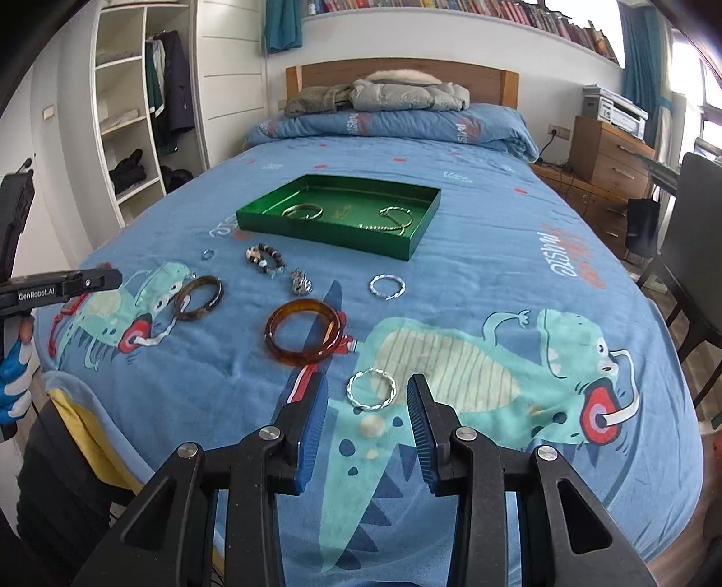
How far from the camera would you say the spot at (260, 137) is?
126.9 centimetres
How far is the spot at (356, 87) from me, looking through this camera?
109.5 centimetres
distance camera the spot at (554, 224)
46.6 centimetres
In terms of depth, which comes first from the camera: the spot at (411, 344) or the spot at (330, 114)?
the spot at (411, 344)
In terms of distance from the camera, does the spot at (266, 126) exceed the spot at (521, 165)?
yes
